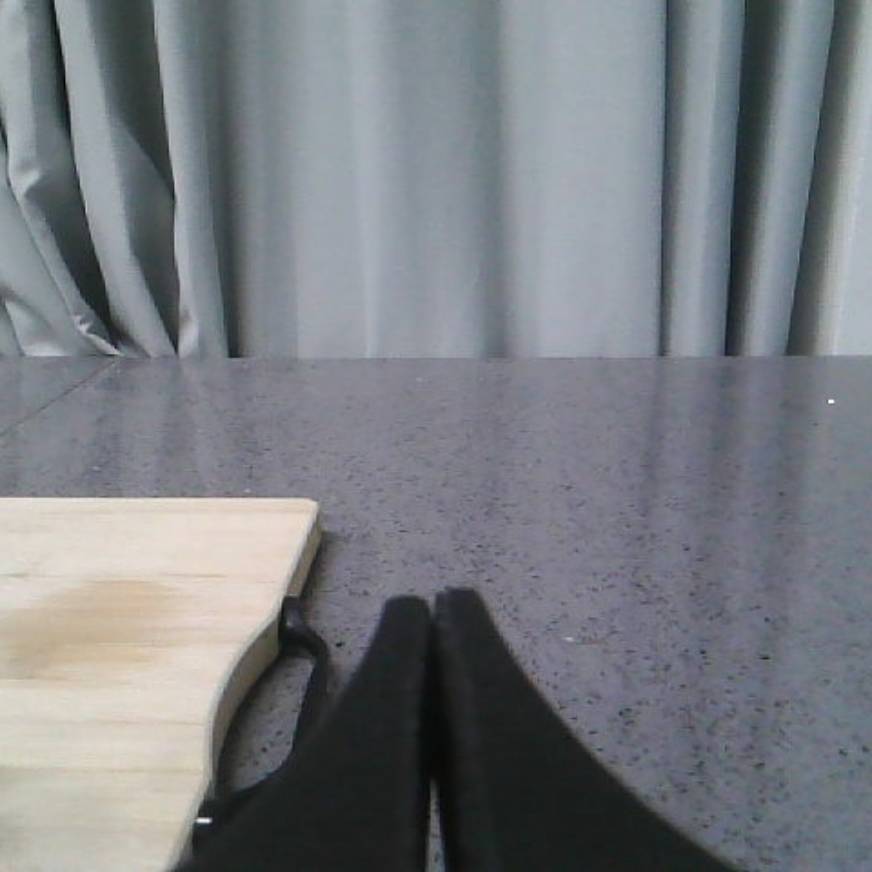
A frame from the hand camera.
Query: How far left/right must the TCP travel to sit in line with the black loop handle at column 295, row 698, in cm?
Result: Left by 4.5 cm.
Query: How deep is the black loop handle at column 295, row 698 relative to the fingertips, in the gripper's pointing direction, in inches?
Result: 5.5 in.
